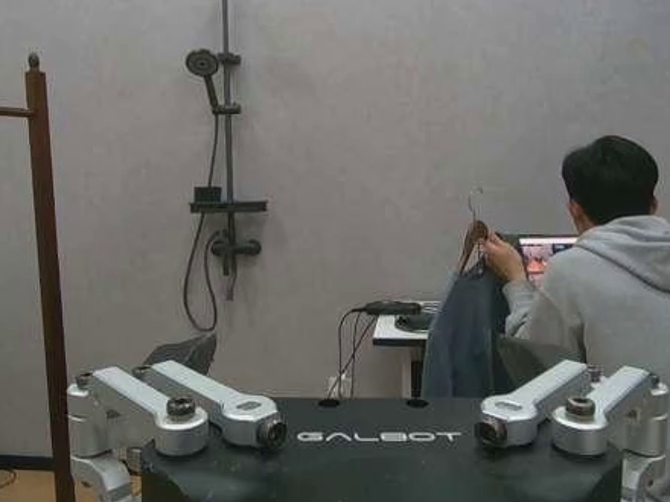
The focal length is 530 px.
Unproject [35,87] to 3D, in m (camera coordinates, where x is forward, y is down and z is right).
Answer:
(1.360, -0.435, -0.797)

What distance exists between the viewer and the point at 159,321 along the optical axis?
2236 millimetres

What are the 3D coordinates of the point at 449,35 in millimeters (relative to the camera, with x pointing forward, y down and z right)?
(1928, -818, 438)

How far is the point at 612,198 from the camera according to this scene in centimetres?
113.1

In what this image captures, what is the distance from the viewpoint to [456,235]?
2.042 m

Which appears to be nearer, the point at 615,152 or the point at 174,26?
the point at 615,152

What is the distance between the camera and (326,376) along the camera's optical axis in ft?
7.195

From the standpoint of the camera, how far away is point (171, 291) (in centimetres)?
220.8

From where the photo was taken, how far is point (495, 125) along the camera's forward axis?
1.964m

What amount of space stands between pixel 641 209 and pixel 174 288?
1.714 m

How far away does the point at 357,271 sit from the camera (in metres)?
2.111

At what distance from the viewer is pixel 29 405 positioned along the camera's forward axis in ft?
7.674

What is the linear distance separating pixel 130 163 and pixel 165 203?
0.719 feet

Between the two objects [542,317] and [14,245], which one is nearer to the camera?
[542,317]

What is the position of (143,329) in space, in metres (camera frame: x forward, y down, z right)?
(2.247, 0.319, -0.789)

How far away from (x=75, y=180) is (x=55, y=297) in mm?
879

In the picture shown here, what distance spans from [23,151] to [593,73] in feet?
7.452

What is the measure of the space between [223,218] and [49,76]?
93.7 centimetres

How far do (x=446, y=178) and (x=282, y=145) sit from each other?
65.2 cm

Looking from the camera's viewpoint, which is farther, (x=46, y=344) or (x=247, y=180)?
(x=247, y=180)

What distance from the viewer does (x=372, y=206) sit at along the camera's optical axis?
6.770ft
